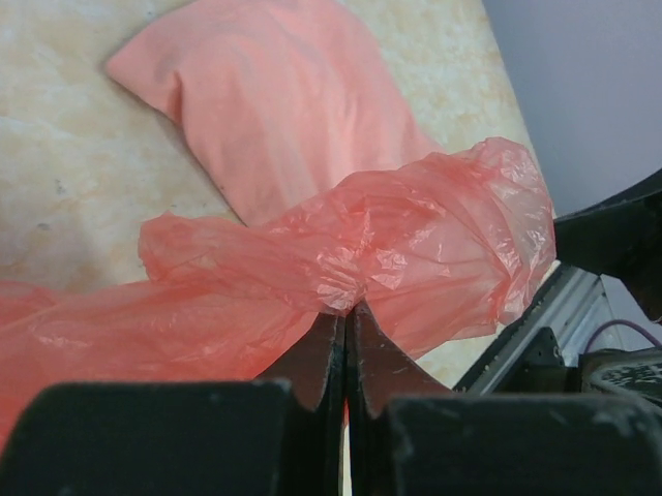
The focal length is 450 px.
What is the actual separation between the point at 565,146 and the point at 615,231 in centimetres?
50.8

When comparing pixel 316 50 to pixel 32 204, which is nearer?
pixel 32 204

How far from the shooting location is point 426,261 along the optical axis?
154mm

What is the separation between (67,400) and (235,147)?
0.305m

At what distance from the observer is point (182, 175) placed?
12.53 inches

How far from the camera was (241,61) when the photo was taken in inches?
12.78

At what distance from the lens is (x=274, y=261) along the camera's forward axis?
155 millimetres

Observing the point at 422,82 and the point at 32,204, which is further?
the point at 422,82

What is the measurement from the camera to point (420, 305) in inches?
5.99

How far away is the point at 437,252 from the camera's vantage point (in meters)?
0.155

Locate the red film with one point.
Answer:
[397,238]

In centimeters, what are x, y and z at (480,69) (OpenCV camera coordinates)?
(20.2, -24.1, 59.5)

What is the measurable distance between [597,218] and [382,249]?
164 millimetres

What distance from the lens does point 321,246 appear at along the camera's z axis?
0.494 ft

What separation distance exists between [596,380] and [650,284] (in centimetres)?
10.6

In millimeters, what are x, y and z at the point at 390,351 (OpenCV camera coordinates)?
(13, 22, 95)

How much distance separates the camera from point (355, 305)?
0.133 m
